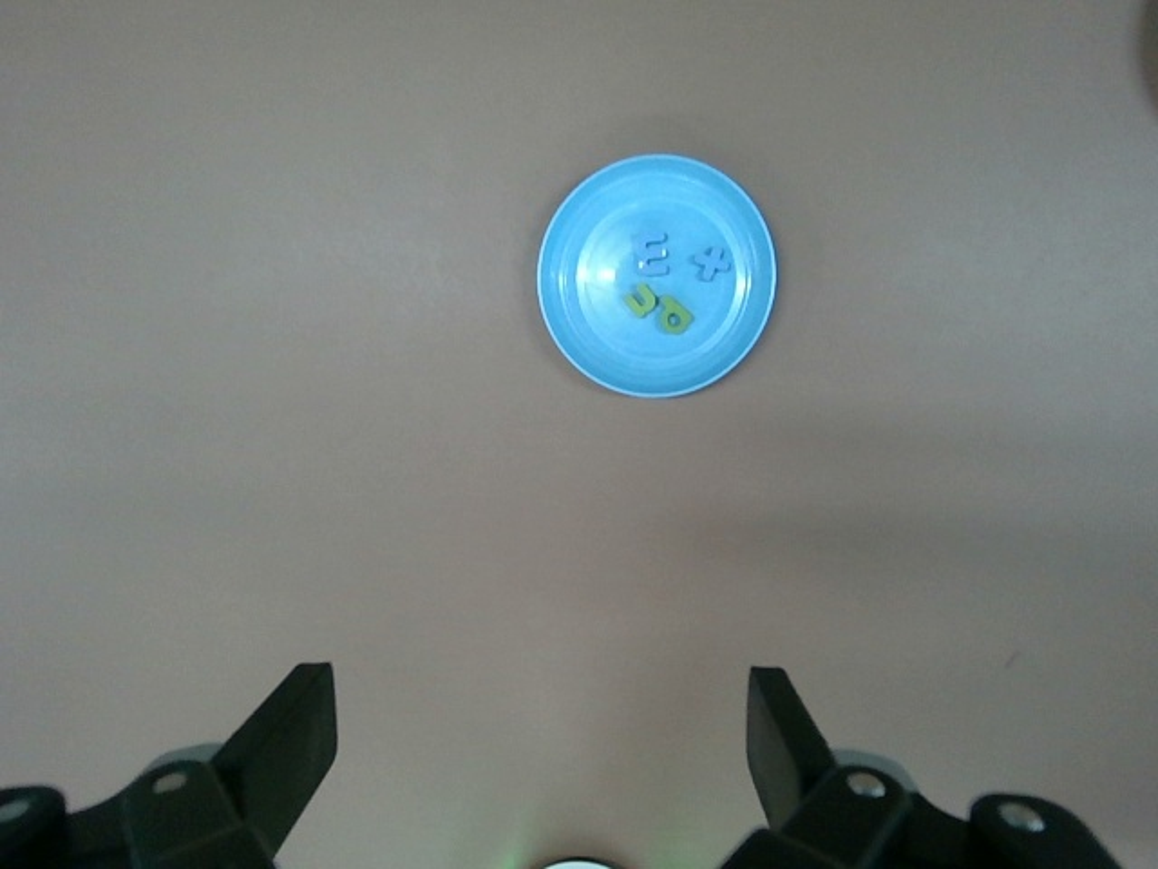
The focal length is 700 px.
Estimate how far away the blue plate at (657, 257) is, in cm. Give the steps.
Actual size ~ 19.9 cm
Edges: (656, 156), (656, 397)
Size in the image = 397 - 156 = 241 px
Depth = focal length * actual size / size in the image = 700 * 19.9 / 241 = 57.8 cm
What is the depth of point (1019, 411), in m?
0.605
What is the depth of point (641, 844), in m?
0.699
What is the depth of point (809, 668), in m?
0.656
